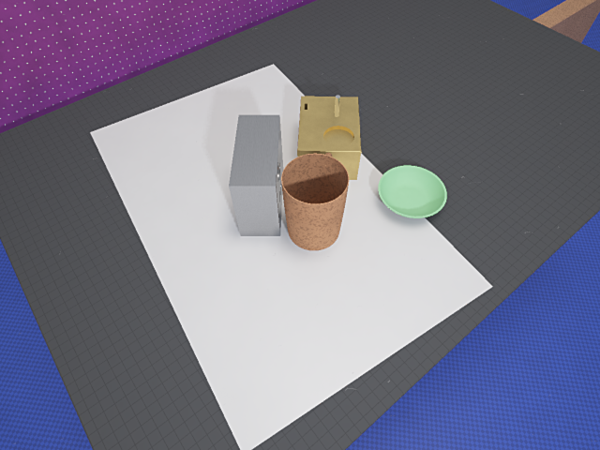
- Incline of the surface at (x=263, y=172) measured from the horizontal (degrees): 0 deg
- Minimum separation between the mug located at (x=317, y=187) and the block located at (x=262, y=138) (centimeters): 0.6 cm
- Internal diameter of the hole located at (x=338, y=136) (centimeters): 4.9 cm
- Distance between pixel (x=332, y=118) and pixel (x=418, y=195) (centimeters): 18.8 cm
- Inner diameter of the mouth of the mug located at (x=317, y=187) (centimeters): 8.6 cm
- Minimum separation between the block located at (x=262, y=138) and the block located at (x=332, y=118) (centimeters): 2.5 cm
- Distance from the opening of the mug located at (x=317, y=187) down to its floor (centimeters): 11.1 cm
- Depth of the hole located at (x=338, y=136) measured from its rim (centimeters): 0.7 cm
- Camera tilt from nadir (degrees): 35 deg
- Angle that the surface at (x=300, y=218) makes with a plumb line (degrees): 2 deg
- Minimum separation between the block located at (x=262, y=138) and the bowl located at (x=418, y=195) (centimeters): 15.1 cm
